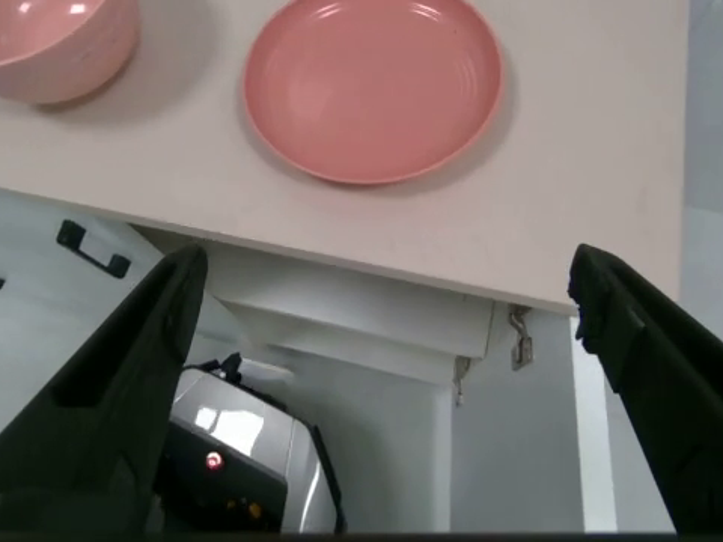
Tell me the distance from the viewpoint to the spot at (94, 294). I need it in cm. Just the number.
75.1

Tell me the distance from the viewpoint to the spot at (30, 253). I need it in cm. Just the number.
55.9

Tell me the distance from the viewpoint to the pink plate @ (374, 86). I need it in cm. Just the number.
34.6

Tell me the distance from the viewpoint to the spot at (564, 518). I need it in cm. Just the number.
28.6

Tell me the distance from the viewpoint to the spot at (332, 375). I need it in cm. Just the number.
102.6

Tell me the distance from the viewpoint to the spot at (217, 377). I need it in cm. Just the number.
84.8

